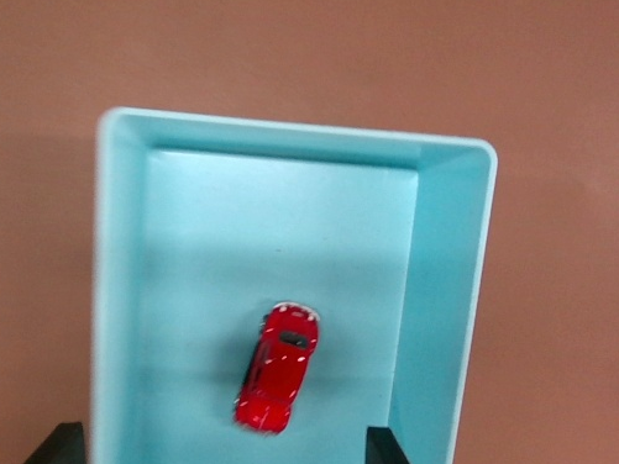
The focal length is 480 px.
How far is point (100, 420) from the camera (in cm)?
30.8
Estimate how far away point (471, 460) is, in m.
0.44
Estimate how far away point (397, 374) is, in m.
0.41
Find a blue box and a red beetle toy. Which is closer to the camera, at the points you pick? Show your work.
Blue box: pixel (294, 135), depth ~ 30.1 cm
Red beetle toy: pixel (279, 368), depth ~ 35.4 cm
Comparison: 30.1 < 35.4
Answer: blue box
